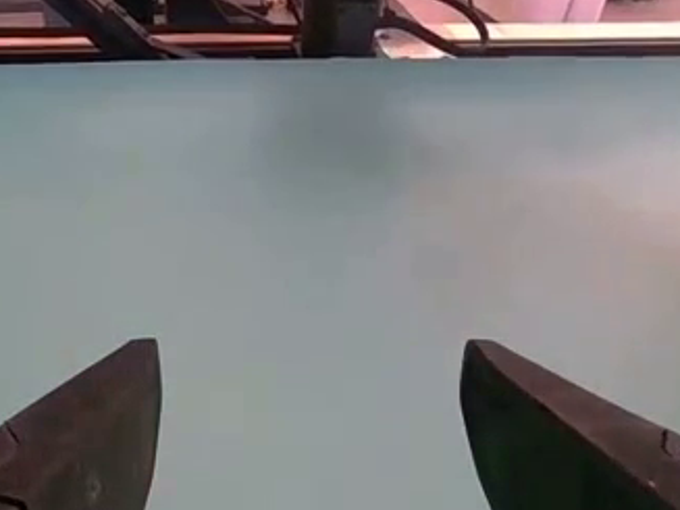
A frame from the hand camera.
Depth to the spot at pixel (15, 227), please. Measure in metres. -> 0.316
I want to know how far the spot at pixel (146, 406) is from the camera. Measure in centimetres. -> 9.0
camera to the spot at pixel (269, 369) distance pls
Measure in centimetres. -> 26.1
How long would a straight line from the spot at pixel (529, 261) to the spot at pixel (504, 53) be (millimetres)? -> 279
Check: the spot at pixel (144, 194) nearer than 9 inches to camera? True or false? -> False.
